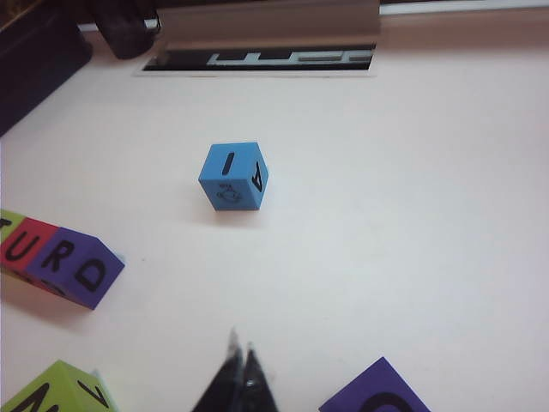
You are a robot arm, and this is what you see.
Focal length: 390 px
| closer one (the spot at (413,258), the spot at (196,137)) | The spot at (413,258). |
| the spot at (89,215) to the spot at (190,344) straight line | 21.9 centimeters. |
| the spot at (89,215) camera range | 45.3 centimeters. |
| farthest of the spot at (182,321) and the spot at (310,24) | The spot at (310,24). |
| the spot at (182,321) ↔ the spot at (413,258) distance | 20.7 centimeters. |
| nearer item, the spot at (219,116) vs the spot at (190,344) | The spot at (190,344). |
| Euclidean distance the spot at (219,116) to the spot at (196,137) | 4.6 centimeters. |
